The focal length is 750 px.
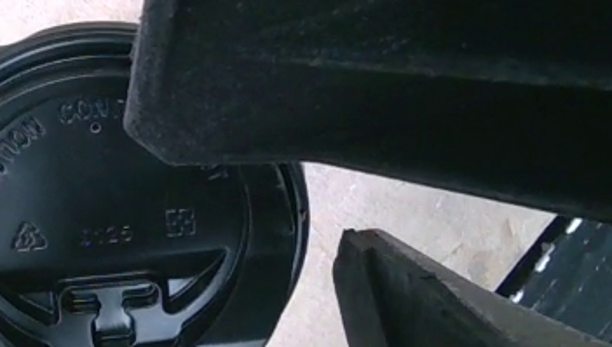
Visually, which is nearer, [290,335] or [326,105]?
[326,105]

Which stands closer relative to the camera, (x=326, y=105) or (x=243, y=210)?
(x=326, y=105)

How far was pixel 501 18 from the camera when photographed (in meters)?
0.069

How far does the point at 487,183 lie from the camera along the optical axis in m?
0.086

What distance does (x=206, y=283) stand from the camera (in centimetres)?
15.8

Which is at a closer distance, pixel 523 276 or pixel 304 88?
pixel 304 88

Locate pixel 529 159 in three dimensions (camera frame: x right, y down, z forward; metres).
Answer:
(0.023, -0.002, 0.083)

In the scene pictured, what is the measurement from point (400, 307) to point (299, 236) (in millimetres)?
36

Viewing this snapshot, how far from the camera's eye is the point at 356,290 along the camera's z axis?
0.156m

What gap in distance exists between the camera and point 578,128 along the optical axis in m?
0.080

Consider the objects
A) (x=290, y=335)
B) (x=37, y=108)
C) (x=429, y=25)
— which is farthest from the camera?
(x=290, y=335)

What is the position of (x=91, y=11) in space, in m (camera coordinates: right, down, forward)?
(-0.074, -0.056, 0.249)

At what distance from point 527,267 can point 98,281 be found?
209 mm

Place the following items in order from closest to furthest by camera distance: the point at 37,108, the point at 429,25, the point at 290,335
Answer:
the point at 429,25 < the point at 37,108 < the point at 290,335

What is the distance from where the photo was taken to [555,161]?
82 millimetres

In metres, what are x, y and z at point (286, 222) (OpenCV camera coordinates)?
(-0.005, 0.010, 0.157)

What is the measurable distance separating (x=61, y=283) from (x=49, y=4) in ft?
0.427

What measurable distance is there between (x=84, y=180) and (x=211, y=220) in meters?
0.027

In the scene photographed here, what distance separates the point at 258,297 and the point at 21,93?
0.064 m

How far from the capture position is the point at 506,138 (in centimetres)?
8.5

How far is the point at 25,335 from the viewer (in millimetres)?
150

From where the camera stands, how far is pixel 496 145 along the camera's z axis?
8.6 centimetres
